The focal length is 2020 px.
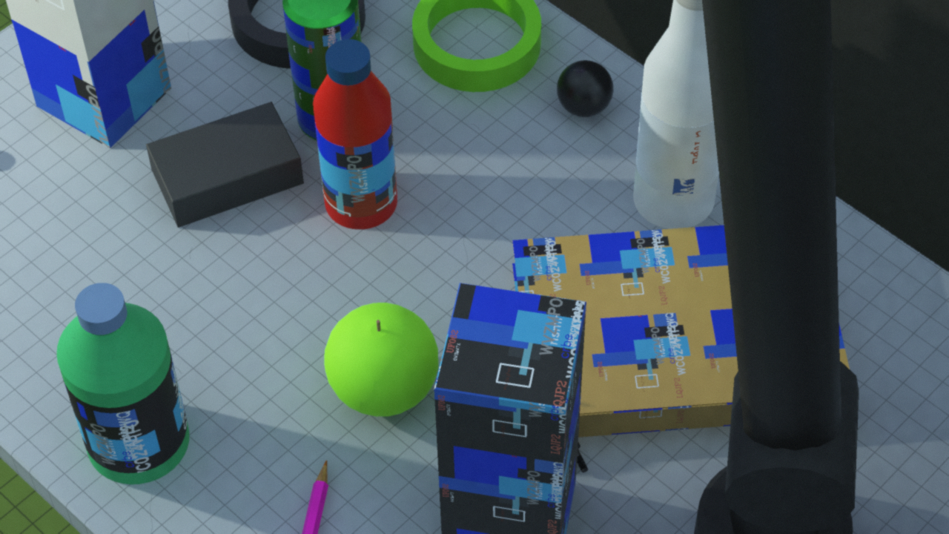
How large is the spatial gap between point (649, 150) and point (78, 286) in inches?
16.42

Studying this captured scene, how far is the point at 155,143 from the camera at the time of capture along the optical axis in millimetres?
1475

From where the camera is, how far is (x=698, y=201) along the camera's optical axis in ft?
4.730

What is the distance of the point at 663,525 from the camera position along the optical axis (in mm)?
1321

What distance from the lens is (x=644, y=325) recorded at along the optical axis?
4.525 feet

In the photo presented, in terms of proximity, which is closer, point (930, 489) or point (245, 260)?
point (930, 489)

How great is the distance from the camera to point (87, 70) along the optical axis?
4.737ft

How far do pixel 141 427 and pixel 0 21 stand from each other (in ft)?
4.882

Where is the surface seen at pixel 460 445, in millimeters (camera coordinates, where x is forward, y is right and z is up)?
(1181, -8, -104)

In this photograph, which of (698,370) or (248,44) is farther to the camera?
(248,44)

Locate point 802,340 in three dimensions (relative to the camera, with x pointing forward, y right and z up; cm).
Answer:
(107.4, 17.5, -3.9)

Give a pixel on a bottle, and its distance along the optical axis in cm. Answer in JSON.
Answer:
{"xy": [355, 139], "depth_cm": 138.3}

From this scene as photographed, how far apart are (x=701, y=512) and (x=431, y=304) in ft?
0.850

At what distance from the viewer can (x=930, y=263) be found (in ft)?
4.732

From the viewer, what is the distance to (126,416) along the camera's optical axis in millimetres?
1275

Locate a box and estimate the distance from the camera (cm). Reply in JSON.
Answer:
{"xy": [225, 164], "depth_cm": 146.3}

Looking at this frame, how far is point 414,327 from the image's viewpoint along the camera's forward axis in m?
1.337

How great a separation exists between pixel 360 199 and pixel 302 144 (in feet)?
0.329

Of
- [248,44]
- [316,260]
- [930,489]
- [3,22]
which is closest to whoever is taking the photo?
[930,489]
